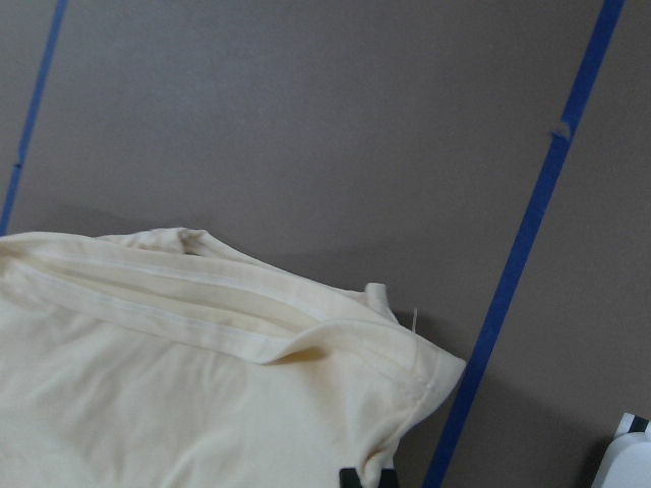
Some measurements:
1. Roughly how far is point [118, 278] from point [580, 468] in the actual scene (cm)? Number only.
31.4
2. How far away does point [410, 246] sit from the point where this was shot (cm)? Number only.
29.8
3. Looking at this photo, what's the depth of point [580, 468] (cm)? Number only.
26.8
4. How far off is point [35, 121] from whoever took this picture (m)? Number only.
0.395
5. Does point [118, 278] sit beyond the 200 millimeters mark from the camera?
Yes
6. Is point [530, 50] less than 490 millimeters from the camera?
Yes
